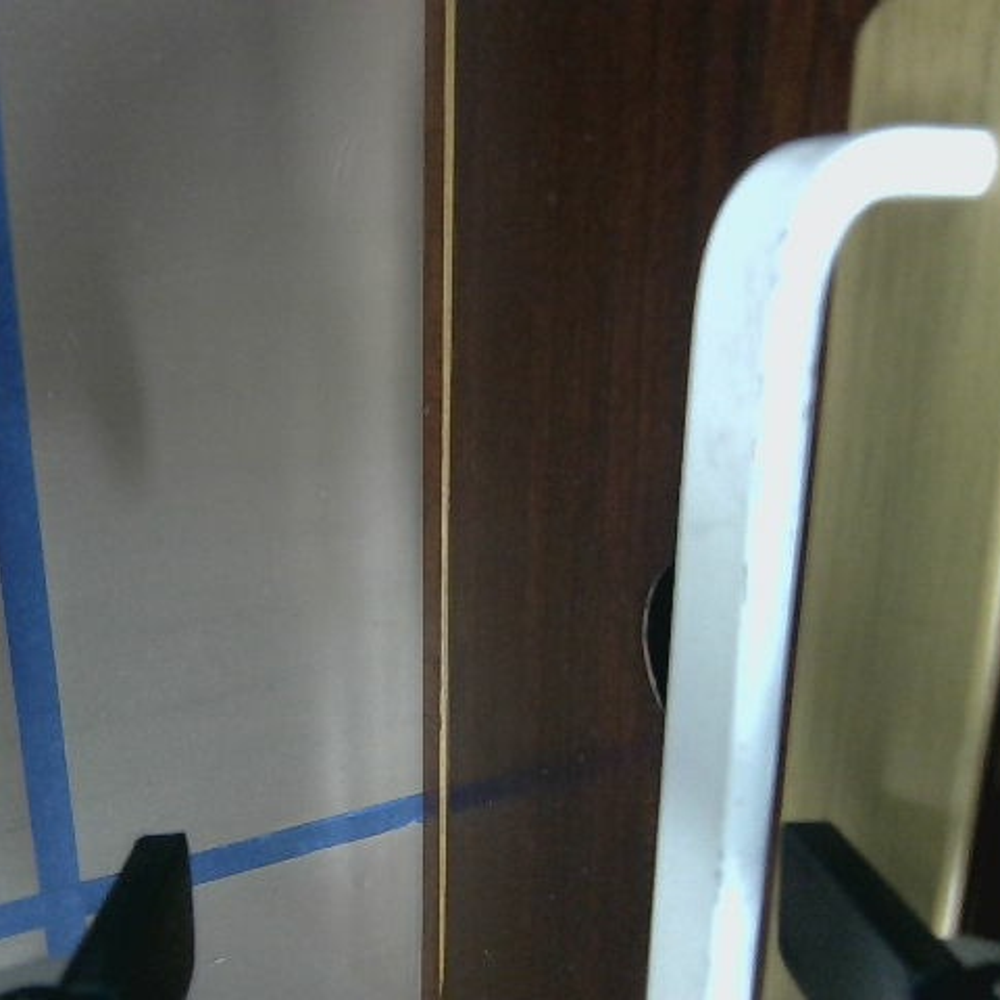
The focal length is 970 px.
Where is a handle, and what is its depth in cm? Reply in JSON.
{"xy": [742, 586], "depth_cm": 11.4}
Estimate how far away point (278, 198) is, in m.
0.24
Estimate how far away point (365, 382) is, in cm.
25.9
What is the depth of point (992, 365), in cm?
10.9
